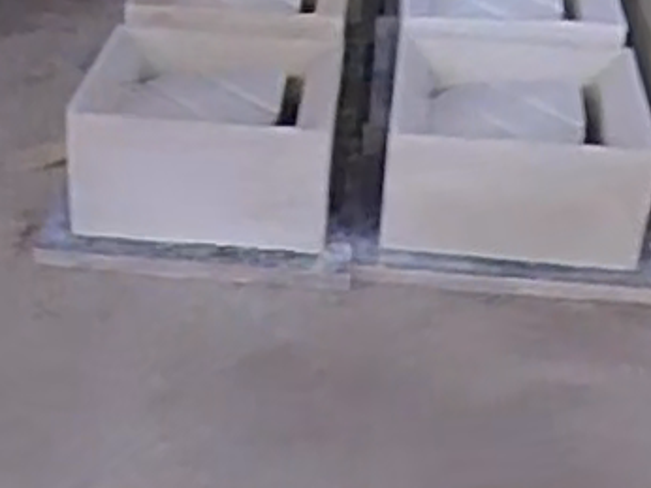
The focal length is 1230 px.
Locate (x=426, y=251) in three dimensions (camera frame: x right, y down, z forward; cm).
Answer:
(7.8, 0.6, 96.7)

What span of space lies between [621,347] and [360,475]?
0.839 feet

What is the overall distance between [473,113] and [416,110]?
0.052m

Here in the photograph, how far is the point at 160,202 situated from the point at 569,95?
392mm

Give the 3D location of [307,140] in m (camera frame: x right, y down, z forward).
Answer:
(-0.013, -0.076, 0.917)

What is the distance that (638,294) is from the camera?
0.965 m

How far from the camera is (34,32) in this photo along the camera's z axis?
1.347 m

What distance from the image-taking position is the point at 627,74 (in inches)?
44.36

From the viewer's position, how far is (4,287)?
0.919m

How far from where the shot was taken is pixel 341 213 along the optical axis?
3.261 ft

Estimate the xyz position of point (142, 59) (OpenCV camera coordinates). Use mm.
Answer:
(-155, -155, 1038)

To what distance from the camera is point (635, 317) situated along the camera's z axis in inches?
37.26

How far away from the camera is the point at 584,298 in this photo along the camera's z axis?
0.962m

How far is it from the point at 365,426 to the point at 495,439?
0.088 meters

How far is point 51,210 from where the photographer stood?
0.989 metres

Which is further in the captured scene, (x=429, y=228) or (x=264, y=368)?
(x=429, y=228)

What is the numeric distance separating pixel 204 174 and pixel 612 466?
36.5 centimetres

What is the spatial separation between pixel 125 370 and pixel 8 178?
0.977 feet

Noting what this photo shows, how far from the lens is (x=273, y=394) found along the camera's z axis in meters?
0.838
